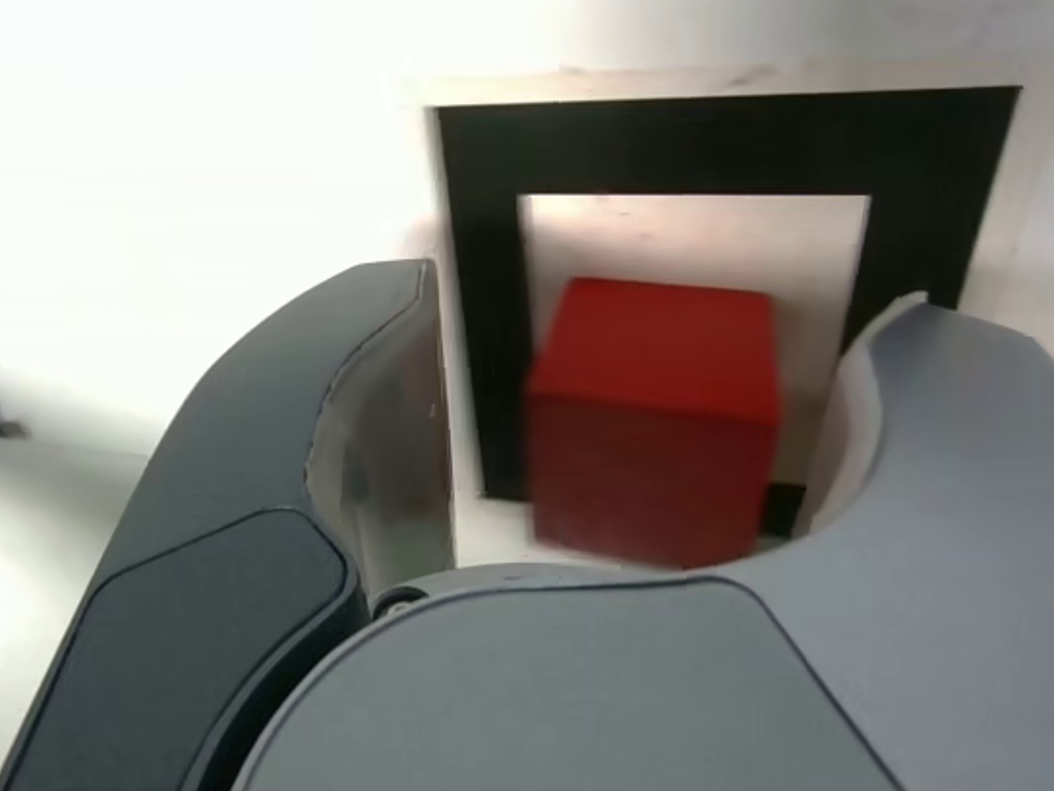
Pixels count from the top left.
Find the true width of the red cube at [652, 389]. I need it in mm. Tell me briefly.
The estimated width of the red cube at [652, 389] is 40 mm.

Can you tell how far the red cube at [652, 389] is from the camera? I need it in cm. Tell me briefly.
In camera coordinates, the red cube at [652, 389] has a depth of 12.5 cm.

